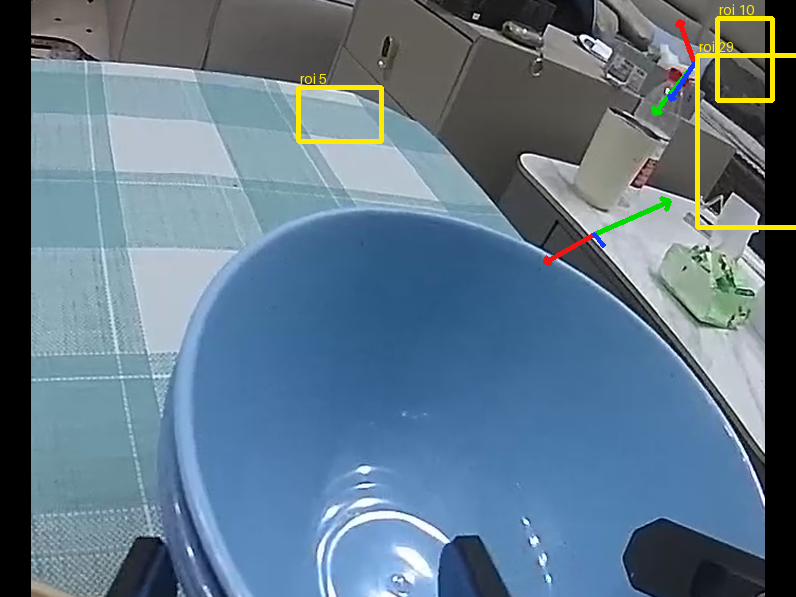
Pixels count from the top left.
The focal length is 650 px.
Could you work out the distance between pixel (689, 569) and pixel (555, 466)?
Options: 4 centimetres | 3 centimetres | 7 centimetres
7 centimetres
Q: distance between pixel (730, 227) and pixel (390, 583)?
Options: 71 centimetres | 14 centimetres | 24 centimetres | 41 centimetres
71 centimetres
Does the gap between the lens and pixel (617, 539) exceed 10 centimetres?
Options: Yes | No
Yes
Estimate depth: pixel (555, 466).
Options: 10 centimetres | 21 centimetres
21 centimetres
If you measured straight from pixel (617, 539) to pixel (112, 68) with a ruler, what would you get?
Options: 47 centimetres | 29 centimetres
47 centimetres
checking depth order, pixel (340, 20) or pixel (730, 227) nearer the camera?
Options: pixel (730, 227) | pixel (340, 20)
pixel (730, 227)
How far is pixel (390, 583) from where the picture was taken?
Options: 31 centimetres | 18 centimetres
18 centimetres
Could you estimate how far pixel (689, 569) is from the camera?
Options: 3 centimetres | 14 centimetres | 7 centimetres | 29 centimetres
14 centimetres
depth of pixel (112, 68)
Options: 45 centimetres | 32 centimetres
45 centimetres
